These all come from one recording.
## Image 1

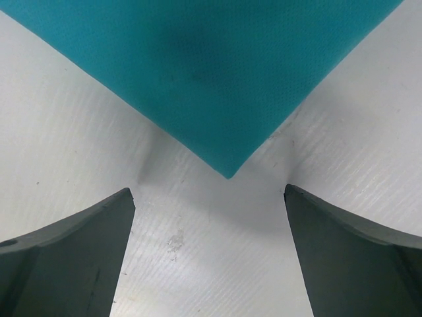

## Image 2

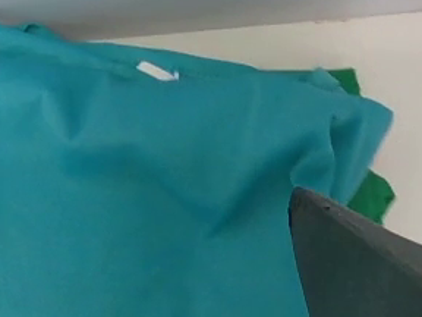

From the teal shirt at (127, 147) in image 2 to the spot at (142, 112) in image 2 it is 2.0 cm.
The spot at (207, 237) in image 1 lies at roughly 17.1 cm from the camera.
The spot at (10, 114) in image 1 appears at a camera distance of 15.0 cm.
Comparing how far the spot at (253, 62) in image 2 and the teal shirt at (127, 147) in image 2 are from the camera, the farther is the spot at (253, 62) in image 2.
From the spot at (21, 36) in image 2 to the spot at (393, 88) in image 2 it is 21.7 cm.
